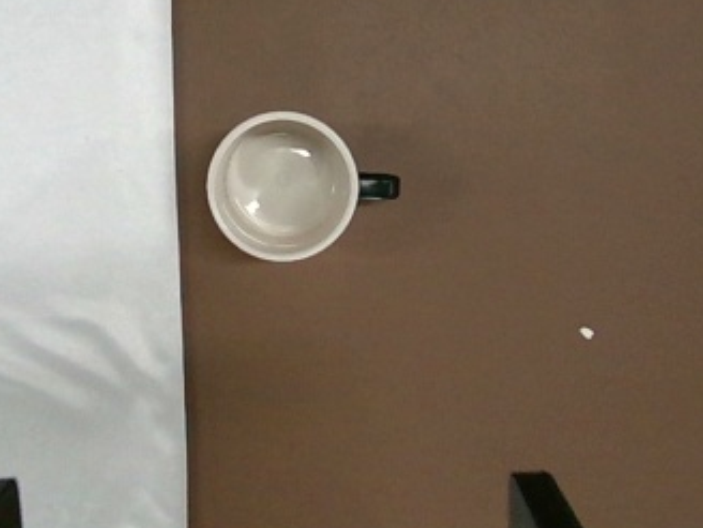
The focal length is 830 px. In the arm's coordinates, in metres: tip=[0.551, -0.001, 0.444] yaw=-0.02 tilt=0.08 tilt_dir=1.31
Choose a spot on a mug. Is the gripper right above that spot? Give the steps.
Mug: at (281, 187)
Spot straight below the gripper: (290, 254)
Gap right in the picture ≈ -0.006 m
Gap up in the picture ≈ 0.042 m
Picture right, in the arm's axes = (cos(yaw), sin(yaw)) = (cos(-0.02), sin(-0.02)) = (1.000, -0.020)
Picture up, in the arm's axes = (-sin(yaw), cos(yaw)) = (0.020, 1.000)
Move = gap right × picture right + gap up × picture up = -0.006 × (1.000, -0.020) + 0.042 × (0.020, 1.000) = (-0.005, 0.042) m
Goal = tip + move = (0.551, -0.001) + (-0.005, 0.042) = (0.546, 0.041) m
Distance to move = √((-0.005)² + 0.042²) = 0.042 m
Lined up (within 0.02 m)? 0.042 ≥ 0.02, so no
